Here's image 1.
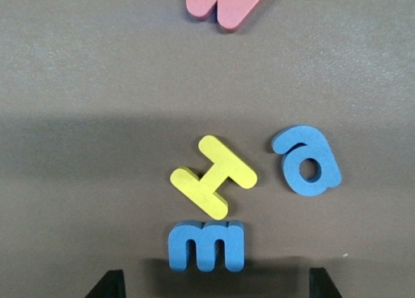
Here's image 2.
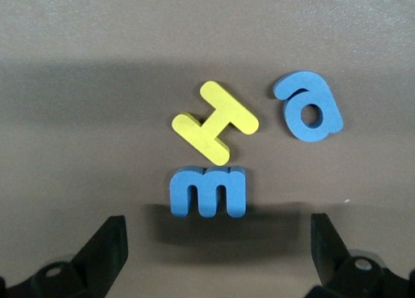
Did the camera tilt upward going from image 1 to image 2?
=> No
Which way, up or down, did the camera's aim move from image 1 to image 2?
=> Down
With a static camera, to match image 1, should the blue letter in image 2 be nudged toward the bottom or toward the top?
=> Toward the bottom
